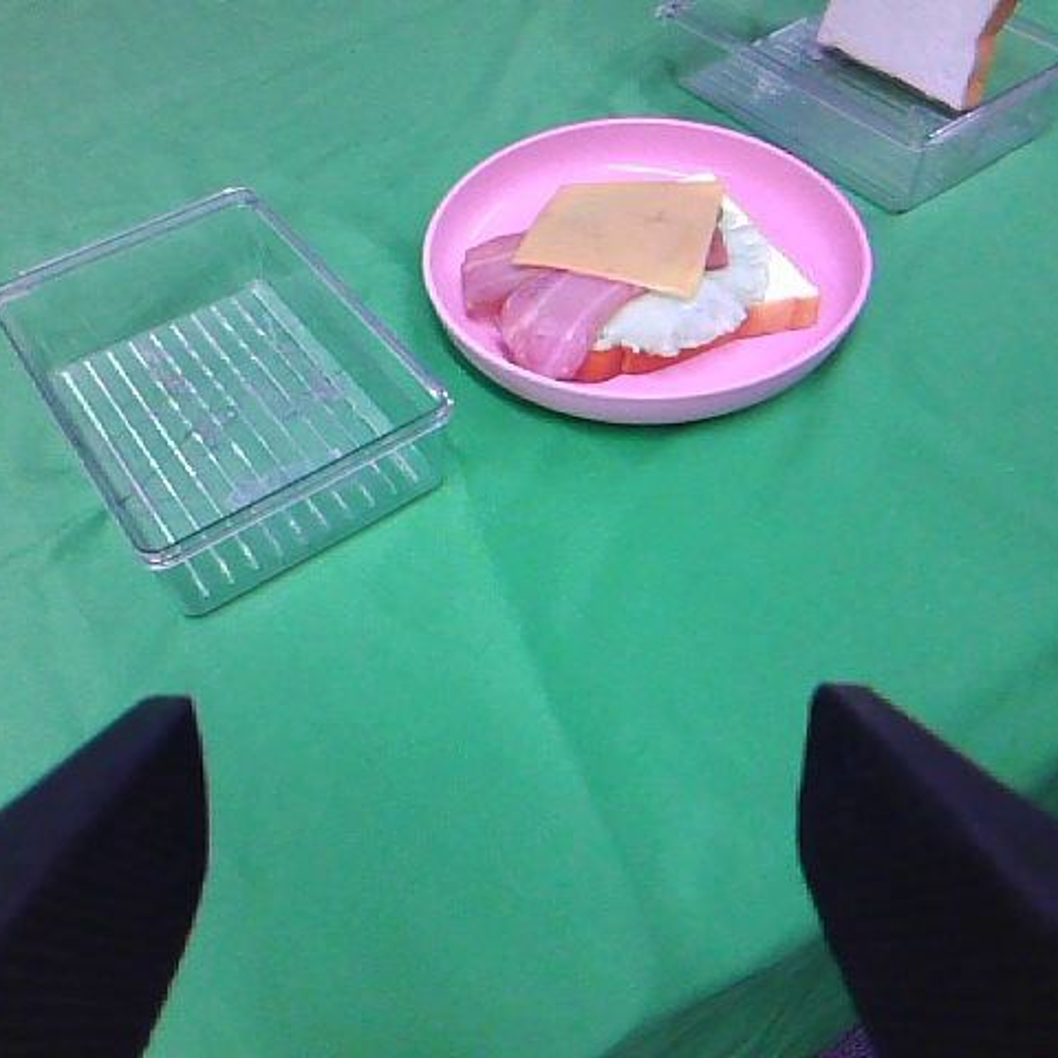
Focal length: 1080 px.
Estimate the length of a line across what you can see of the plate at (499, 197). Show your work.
Real span ≈ 20.8 cm
Edges: (424, 270), (871, 270)
Apparent span = 871 - 424 = 447 px
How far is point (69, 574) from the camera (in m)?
0.444
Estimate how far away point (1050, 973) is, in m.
0.072
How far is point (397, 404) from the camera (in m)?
0.474
